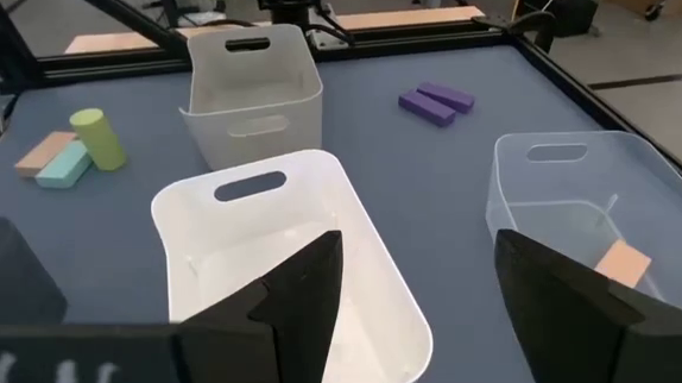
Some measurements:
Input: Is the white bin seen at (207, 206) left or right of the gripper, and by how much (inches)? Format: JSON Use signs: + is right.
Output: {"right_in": -5.7}
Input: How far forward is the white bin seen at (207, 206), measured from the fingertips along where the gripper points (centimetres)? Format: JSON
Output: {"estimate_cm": 17.5}
